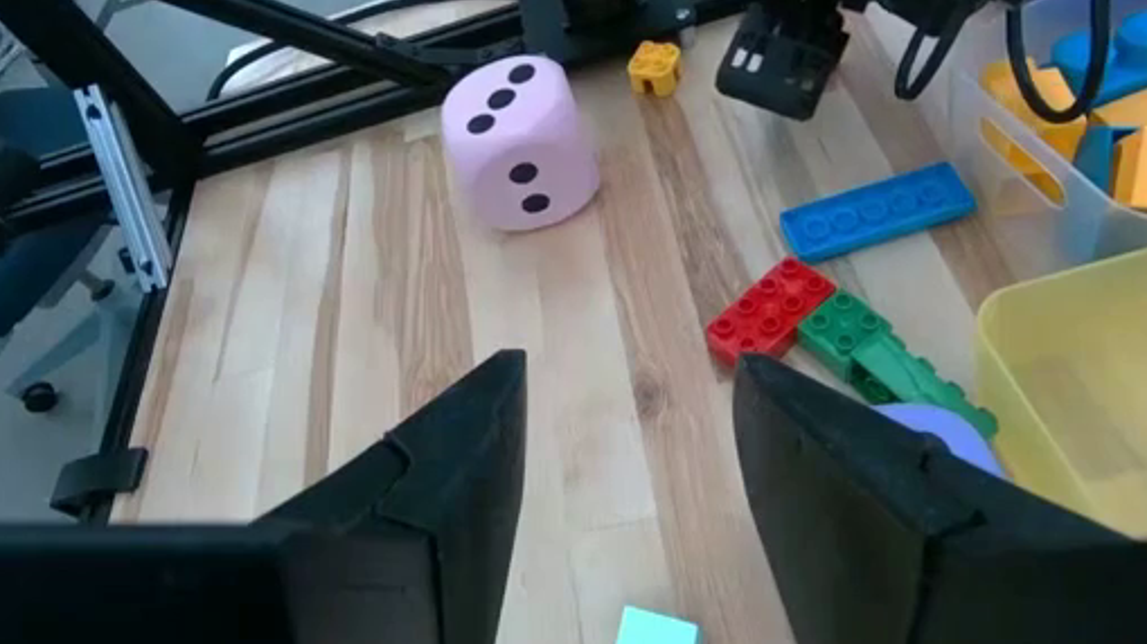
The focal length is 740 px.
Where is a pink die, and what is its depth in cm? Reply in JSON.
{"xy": [514, 136], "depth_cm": 41.4}
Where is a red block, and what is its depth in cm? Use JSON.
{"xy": [756, 323], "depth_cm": 37.2}
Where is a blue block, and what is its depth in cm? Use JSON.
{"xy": [846, 221], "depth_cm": 40.2}
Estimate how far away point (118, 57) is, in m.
0.519
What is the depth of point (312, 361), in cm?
45.7
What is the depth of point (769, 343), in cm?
36.3
